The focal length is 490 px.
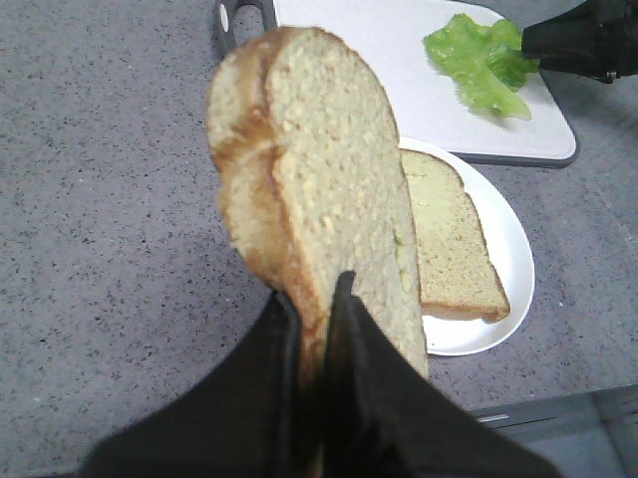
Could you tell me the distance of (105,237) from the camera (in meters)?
0.31

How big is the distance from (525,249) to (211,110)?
1.062 feet

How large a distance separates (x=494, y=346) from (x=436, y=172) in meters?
0.14

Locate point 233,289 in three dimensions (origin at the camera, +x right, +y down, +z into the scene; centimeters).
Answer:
(-5.5, 4.6, 31.3)

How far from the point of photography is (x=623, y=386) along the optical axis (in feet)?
1.20

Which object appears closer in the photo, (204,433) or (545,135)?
(204,433)

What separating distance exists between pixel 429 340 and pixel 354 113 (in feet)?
0.74

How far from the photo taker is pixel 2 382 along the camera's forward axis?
0.821 feet

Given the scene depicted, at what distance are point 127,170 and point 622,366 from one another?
0.39 metres

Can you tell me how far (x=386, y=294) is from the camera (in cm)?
15.1

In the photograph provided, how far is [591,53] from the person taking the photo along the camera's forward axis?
45.8 centimetres

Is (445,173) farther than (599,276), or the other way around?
(599,276)

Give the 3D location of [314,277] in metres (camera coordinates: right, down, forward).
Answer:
(-0.001, 0.014, 0.111)

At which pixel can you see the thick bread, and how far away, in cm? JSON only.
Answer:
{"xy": [319, 199], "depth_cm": 12.0}

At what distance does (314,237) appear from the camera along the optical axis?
115 millimetres

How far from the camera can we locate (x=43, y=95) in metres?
0.35

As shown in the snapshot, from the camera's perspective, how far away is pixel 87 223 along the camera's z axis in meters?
0.31

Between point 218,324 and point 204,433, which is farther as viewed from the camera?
point 218,324
